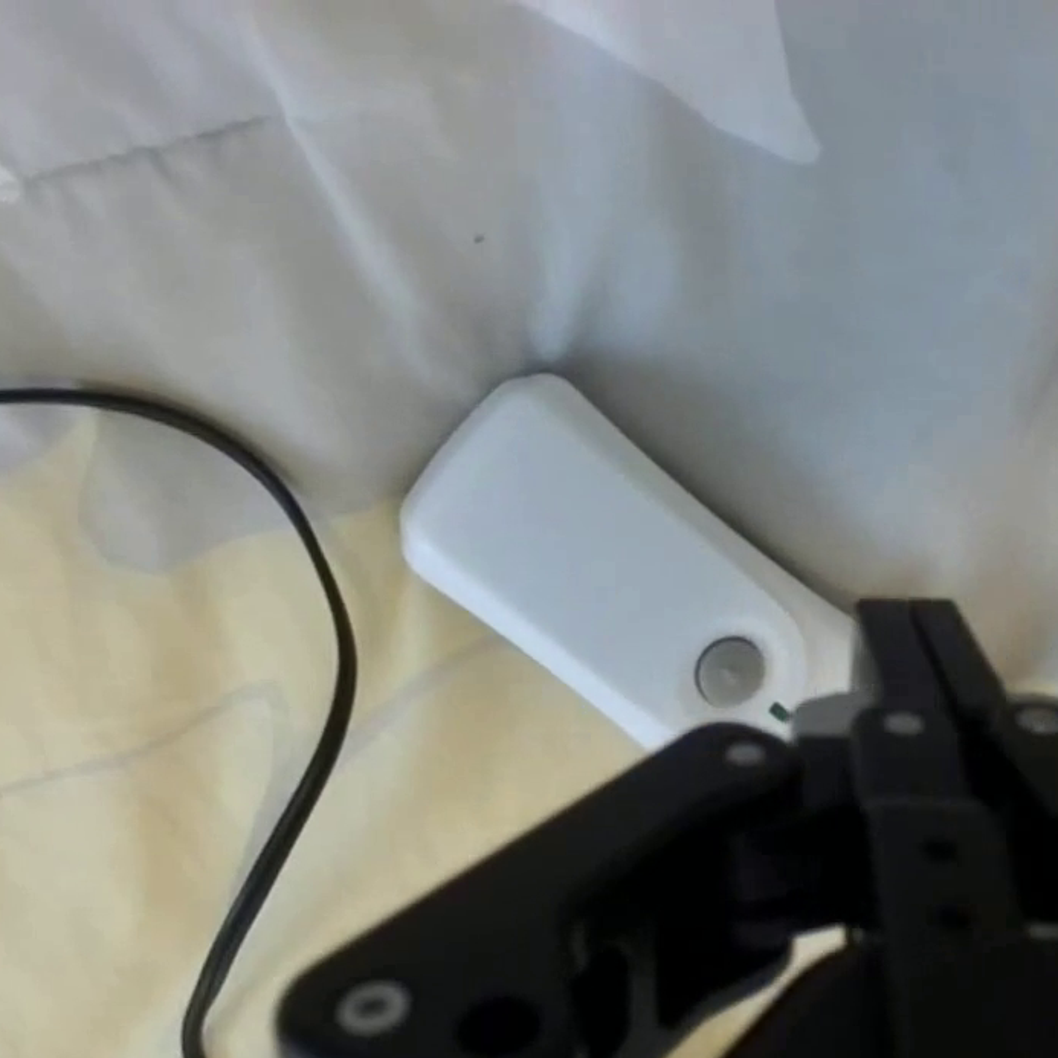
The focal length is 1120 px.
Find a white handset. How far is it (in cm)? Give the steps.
Location: (580, 521)
Edges: (554, 674), (698, 502)
Apparent size = sqrt((698 - 554)^2 + (674 - 502)^2) = 224 px
True size: about 4.4 cm
Depth = focal length * true size / apparent size = 1120 * 4.4 / 224 = 22.0 cm
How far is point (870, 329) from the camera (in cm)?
23.1
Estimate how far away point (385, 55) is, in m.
0.193
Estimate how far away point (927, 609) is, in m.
0.163
